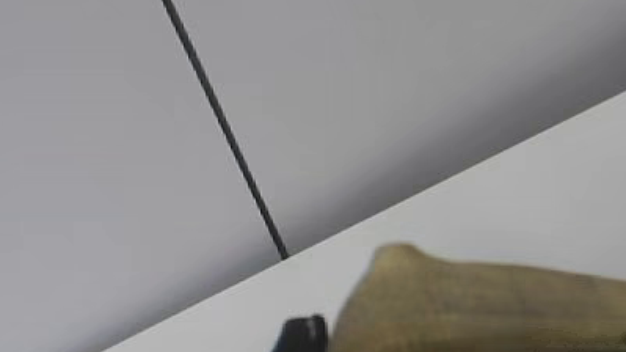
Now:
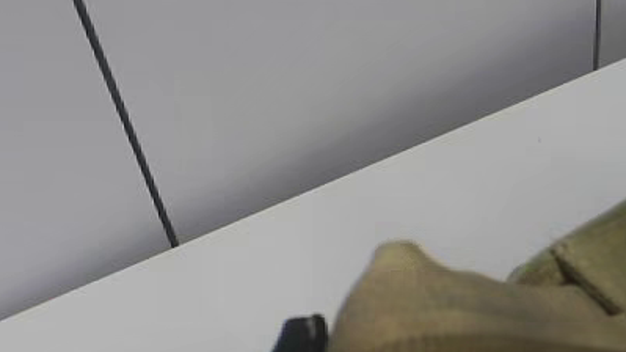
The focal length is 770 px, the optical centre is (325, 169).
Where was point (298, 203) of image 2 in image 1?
[403, 209]
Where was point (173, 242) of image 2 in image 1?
[283, 254]
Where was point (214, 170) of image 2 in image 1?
[317, 180]
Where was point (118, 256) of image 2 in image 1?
[230, 269]
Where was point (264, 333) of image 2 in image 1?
hidden
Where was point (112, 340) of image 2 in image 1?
out of view
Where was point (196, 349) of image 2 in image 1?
out of view
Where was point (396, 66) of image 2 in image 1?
[494, 63]
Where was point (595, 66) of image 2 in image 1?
out of view
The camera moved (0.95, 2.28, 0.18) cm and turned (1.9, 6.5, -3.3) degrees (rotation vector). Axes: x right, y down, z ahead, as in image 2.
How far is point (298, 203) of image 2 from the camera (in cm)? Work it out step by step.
Same point in image 1: (403, 209)
Lens distortion: small
With the camera's turn undone = (403, 209) rotated by (-1.9, -6.5, 3.3) degrees = (312, 236)
Disparity in y = 236 - 203 = 33 px
Pixels from centre = 236 - 169 = 67 px
Depth = (focal length * move down - pixels from centre * move ahead) / disparity = (770 * 2.28 - 67 * 0.18) / 33 = (1755.6 - 12.06) / 33 = 1743.54 / 33 = 52.8 cm
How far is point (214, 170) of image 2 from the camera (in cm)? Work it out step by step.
Same point in image 1: (317, 180)
Lens distortion: small
With the camera's turn undone = (317, 180) rotated by (-1.9, -6.5, 3.3) degrees = (228, 203)
Disparity in y = 203 - 170 = 33 px
Pixels from centre = 203 - 169 = 34 px
Depth = (focal length * move down - pixels from centre * move ahead) / disparity = (770 * 2.28 - 34 * 0.18) / 33 = (1755.6 - 6.12) / 33 = 1749.48 / 33 = 53.0 cm
